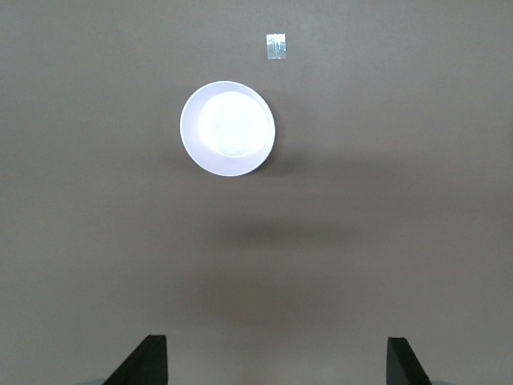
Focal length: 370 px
**The tape doesn't move. Which direction in the frame, up or down, does the pink bowl at [227, 129] have to travel to reach it? Return JSON.**
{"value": "up"}

**The tape: move left or right to align with the gripper? Return JSON.**
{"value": "right"}

**Tell me: left or right, which way does the pink bowl at [227, 129] have to move in this photo to be in line with the gripper? Return JSON.**
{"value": "right"}

